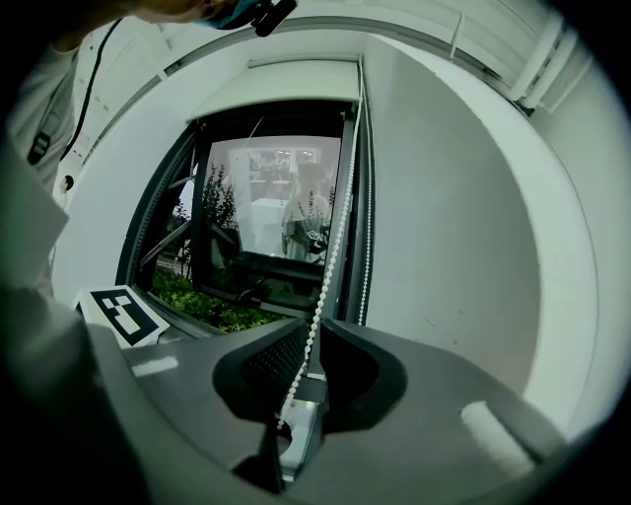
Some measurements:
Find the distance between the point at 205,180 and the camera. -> The depth is 21.9 inches.
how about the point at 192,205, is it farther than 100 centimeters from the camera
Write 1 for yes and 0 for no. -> 0
